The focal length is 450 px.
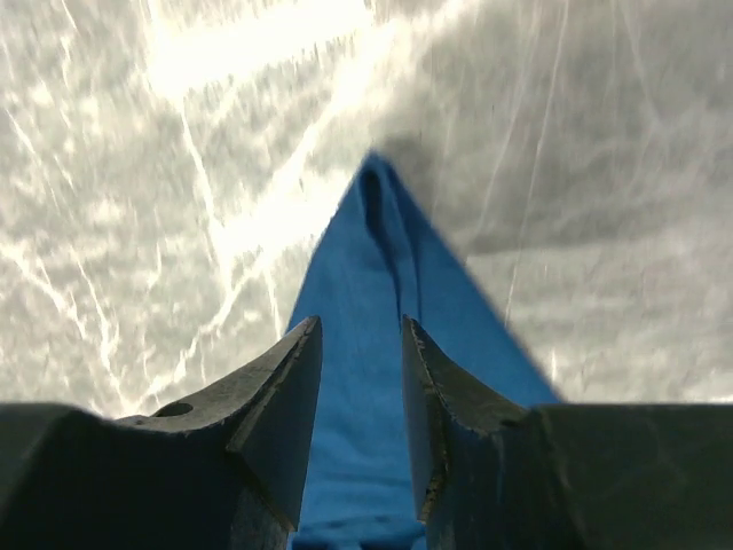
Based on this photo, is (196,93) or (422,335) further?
(196,93)

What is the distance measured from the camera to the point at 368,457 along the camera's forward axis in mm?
235

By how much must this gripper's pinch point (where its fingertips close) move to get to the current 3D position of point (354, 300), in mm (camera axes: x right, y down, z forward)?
(-3, -7, 36)

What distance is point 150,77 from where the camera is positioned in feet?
0.503

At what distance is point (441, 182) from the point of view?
0.500 feet

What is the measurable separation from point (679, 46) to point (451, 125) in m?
0.063

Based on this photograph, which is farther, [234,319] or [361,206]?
[234,319]

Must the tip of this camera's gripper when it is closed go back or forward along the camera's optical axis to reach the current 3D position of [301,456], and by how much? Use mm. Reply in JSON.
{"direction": "back", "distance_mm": 33}

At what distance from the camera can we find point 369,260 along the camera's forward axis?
17.3cm

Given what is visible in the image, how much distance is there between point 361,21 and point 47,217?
0.166 meters

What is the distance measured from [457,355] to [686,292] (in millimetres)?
86

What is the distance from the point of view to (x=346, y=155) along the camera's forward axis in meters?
0.154

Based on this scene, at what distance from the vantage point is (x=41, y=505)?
1.28 inches

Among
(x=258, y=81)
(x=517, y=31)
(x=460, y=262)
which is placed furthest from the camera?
(x=460, y=262)

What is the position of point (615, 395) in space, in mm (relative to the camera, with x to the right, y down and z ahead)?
(100, 51, 187)

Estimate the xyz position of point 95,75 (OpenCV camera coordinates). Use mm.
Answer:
(-99, -70, 157)

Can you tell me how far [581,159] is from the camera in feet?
0.455

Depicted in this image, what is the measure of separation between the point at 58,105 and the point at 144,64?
4.4cm

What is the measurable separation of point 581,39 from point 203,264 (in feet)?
0.530

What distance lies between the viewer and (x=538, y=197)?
0.148 m

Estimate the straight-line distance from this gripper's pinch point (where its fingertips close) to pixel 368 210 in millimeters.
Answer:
43

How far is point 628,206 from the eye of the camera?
0.144 meters

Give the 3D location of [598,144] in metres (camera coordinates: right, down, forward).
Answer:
(0.067, -0.039, 0.135)

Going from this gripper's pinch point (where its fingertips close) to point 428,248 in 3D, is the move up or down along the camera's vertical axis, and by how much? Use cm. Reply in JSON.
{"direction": "up", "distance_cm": 2.8}

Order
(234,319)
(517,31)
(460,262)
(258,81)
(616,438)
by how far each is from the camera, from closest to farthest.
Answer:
(616,438) → (517,31) → (258,81) → (460,262) → (234,319)

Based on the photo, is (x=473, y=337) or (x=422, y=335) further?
(x=473, y=337)

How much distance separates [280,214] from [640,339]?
145mm
